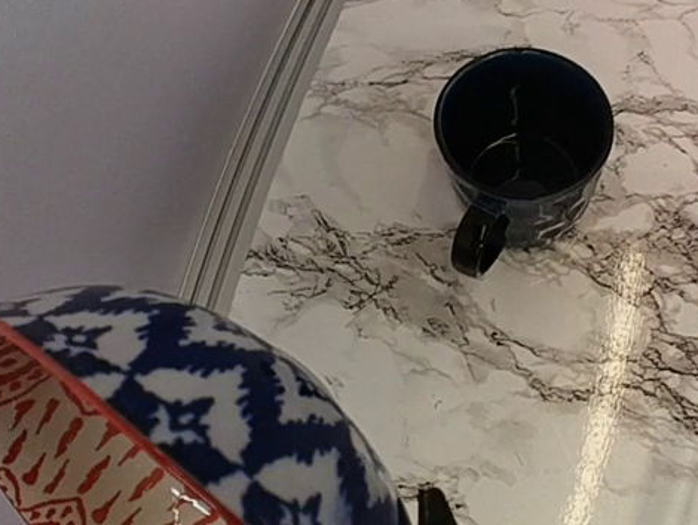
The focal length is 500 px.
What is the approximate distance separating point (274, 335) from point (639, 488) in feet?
0.806

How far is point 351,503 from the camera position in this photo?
6.1cm

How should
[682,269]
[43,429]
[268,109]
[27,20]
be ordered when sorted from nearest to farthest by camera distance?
[43,429] < [27,20] < [682,269] < [268,109]

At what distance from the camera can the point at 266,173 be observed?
367 millimetres

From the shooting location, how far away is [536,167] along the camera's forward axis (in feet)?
0.945

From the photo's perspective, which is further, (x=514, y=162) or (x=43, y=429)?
(x=514, y=162)

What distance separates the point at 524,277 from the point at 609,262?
2.11 inches

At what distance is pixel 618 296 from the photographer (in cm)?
26.5

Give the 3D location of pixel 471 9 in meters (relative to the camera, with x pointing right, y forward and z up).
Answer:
(0.094, 0.356, 0.201)

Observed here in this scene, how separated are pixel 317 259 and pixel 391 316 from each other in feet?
0.211

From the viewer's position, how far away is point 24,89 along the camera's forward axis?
237mm

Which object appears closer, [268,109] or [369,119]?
[369,119]

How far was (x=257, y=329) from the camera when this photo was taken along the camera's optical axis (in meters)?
0.332

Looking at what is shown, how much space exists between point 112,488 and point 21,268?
21.4cm

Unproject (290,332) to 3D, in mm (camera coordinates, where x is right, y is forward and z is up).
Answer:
(-38, 324, -45)

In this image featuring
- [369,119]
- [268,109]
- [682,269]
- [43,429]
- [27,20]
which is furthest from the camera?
[268,109]

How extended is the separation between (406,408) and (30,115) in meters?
0.281

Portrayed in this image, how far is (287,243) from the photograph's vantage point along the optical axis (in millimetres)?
343

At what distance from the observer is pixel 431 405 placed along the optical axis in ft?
0.928

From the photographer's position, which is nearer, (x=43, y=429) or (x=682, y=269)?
(x=43, y=429)

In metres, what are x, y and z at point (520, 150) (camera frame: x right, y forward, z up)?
(0.103, 0.285, 0.067)

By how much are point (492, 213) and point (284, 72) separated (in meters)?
0.264

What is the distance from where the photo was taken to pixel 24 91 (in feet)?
0.777
